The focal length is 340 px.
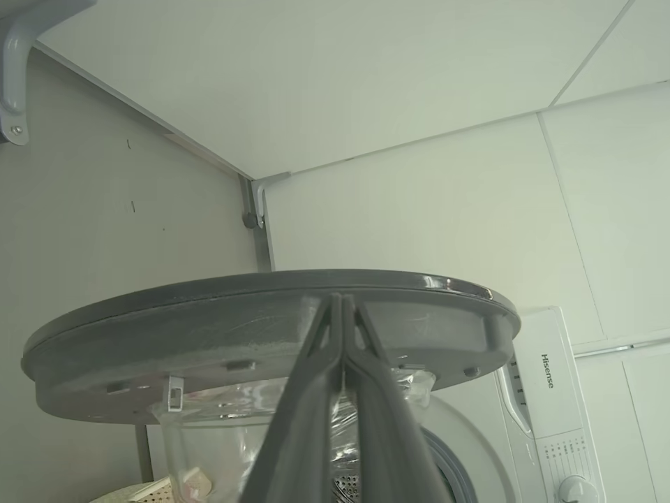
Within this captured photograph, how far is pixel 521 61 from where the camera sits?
2.766ft

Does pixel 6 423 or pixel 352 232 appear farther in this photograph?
pixel 352 232

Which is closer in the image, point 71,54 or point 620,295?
point 71,54

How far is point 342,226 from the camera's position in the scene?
121.2 centimetres

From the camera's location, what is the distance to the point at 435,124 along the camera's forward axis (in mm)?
1085

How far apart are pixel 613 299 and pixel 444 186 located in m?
0.616

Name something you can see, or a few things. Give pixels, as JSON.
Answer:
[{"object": "large white front-loading washing machine", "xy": [552, 413]}, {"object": "open washing machine door", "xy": [169, 336]}]

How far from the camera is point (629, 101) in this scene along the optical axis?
1.070m

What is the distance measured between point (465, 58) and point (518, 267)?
0.637 meters

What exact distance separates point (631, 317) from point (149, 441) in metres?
1.318

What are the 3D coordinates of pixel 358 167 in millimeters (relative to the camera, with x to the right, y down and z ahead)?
(83, -296, 1232)

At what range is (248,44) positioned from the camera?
2.179ft

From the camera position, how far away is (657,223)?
1.011 meters

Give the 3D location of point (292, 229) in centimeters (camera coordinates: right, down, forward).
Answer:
(-15.5, -7.6, 124.8)

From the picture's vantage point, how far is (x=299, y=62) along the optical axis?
73.5 cm

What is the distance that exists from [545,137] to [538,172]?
0.389ft

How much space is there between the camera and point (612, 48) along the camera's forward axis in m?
0.837

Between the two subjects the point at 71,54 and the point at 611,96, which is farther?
the point at 611,96
